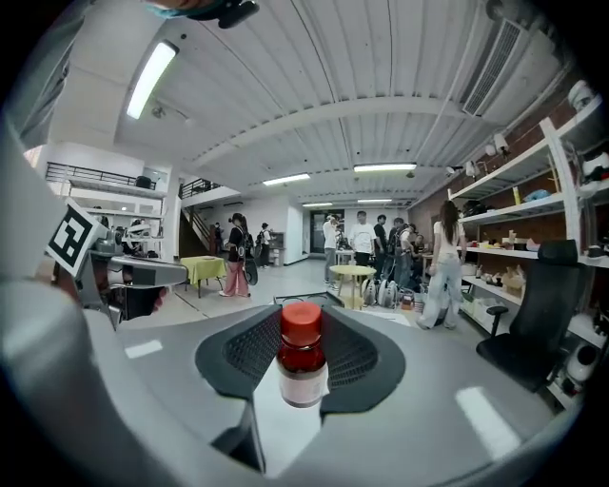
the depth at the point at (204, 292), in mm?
~2463 mm
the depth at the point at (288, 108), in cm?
~165.5 cm
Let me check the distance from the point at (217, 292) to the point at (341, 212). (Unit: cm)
~512.5 cm
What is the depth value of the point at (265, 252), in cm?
~516.7 cm
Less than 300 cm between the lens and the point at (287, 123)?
Yes
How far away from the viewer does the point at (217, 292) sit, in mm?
~2556 mm
